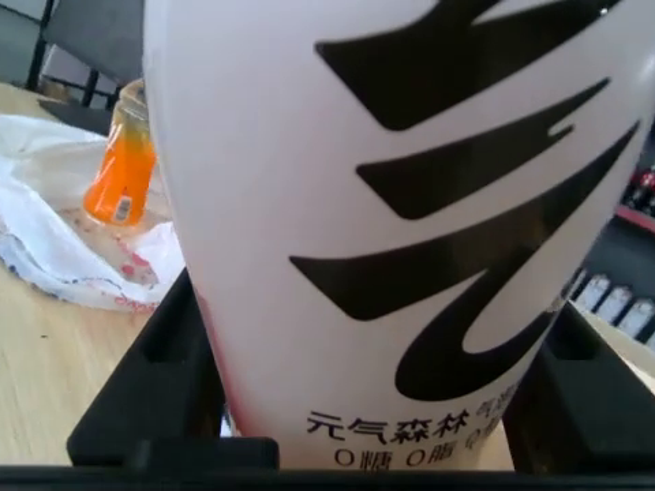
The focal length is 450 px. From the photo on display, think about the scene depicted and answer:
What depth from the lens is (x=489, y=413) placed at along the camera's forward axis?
0.08 metres

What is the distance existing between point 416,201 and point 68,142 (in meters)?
0.62

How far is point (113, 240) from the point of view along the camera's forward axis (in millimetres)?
535

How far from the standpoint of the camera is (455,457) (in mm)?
82

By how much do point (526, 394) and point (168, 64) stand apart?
8.2 cm

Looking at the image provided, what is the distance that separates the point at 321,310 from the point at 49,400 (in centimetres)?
32.8

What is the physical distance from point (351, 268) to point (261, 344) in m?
0.02

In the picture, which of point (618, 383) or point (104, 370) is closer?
point (618, 383)

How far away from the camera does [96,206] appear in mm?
527

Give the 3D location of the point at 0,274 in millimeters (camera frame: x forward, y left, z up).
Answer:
(391, 295, -26)

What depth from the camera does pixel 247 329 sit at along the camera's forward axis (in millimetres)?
67

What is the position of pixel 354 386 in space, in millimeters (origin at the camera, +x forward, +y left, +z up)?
(67, -4, -21)

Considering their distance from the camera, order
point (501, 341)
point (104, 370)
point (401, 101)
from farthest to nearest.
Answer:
point (104, 370)
point (501, 341)
point (401, 101)

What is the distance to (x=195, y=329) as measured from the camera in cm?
8.9

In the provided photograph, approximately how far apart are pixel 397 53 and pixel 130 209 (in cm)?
55.8

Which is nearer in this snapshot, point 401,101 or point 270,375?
point 401,101

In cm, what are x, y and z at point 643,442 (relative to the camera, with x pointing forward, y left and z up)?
(6.6, -4.7, -2.9)

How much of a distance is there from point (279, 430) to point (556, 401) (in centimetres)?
4.7

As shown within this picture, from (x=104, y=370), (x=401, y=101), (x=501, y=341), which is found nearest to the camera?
(x=401, y=101)

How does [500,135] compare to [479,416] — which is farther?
[479,416]

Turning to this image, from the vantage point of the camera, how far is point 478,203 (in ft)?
0.17

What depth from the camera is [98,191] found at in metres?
0.53

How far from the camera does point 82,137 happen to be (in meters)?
0.57
